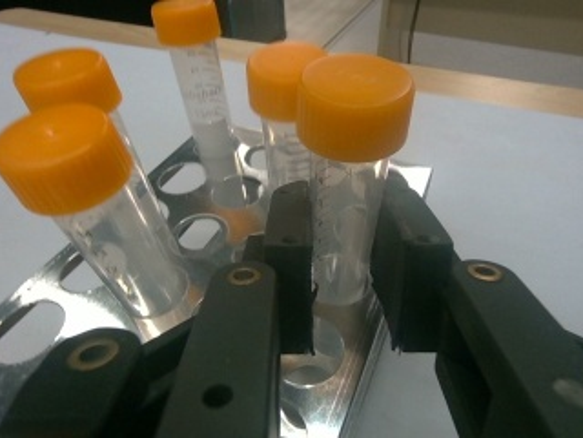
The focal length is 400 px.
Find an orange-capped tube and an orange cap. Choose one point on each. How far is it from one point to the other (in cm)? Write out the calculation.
Orange-capped tube: pixel (357, 88), depth ~ 5.9 cm
Orange cap: pixel (62, 163), depth ~ 6.7 cm
Offset in the image plane ~ 5.0 cm
Depth offset = 6.7 - 5.9 = 0.8 cm
Distance = sqrt(offset in the image plane**2 + depth offset**2) = sqrt(5.0**2 + 0.8**2) = 5.1 cm
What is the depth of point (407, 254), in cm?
7.5
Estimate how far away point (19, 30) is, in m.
0.47
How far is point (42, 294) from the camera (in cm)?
11.3
